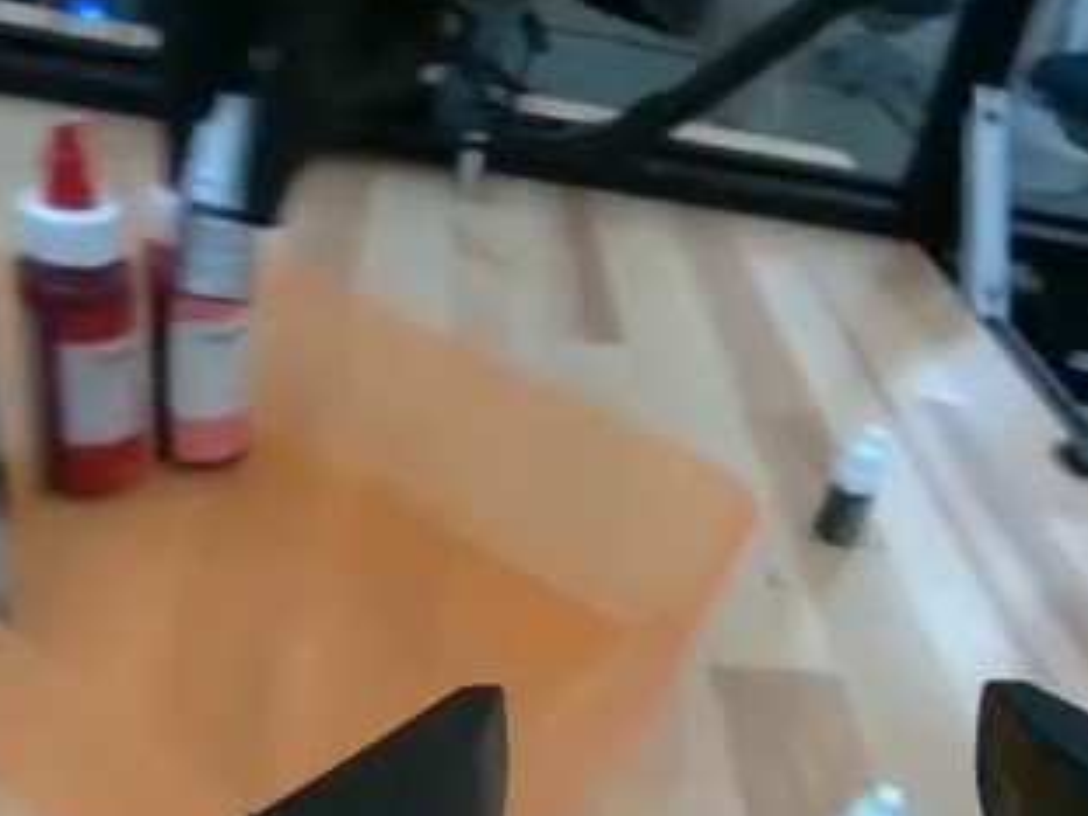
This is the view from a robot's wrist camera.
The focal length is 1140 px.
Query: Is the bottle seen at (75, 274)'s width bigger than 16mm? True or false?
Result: true
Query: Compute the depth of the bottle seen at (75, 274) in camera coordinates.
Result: The bottle seen at (75, 274) has a depth from the camera of 339mm.
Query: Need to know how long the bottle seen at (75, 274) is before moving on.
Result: Taking its longest dimension, the bottle seen at (75, 274) measures about 117mm.
